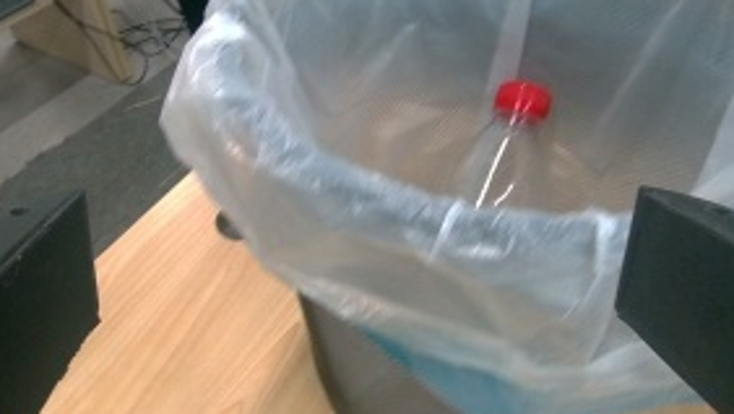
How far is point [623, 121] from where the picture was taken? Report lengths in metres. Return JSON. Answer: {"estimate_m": 0.337}
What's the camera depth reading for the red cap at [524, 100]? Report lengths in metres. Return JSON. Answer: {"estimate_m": 0.347}
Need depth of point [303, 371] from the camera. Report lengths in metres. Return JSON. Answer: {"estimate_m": 0.410}
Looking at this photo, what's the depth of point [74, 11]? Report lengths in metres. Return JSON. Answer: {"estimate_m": 1.461}
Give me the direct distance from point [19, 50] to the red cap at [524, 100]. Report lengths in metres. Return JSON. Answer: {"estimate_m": 1.980}
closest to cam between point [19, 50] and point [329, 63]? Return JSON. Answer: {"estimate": "point [329, 63]"}
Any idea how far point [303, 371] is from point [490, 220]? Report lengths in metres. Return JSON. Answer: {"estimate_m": 0.293}
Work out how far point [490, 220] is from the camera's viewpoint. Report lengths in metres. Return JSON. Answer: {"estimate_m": 0.151}
